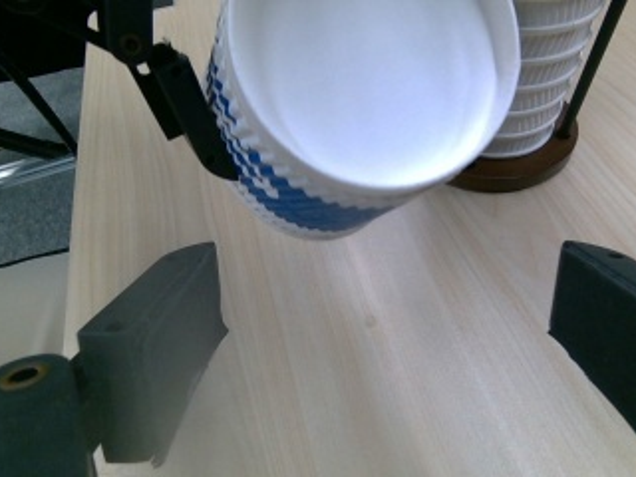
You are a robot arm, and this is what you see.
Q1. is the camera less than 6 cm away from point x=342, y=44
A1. no

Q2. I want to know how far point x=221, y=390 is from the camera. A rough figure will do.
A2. I'd say 20 cm.

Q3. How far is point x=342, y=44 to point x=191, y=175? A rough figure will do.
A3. They're about 21 cm apart.

